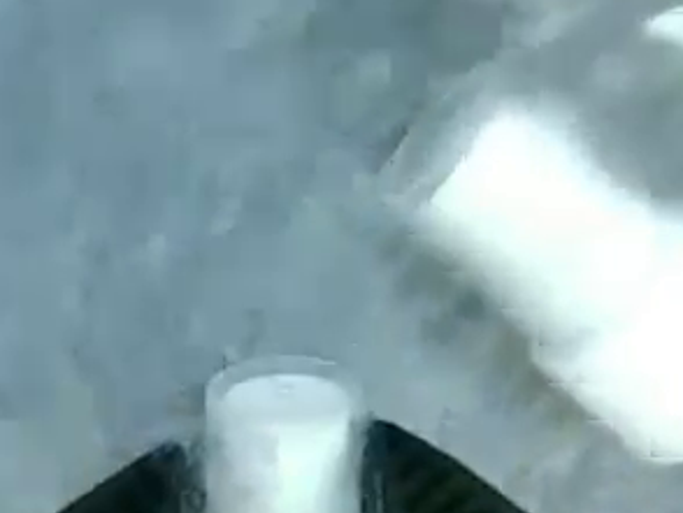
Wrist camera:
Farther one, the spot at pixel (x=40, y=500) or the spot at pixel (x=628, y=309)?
the spot at pixel (x=40, y=500)

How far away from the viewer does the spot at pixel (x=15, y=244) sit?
0.115 m

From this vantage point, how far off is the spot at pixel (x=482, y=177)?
0.102 m

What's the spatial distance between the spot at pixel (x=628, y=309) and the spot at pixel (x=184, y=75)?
0.050 m

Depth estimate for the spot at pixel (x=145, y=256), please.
0.117 m

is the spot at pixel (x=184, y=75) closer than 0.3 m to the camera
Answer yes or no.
yes

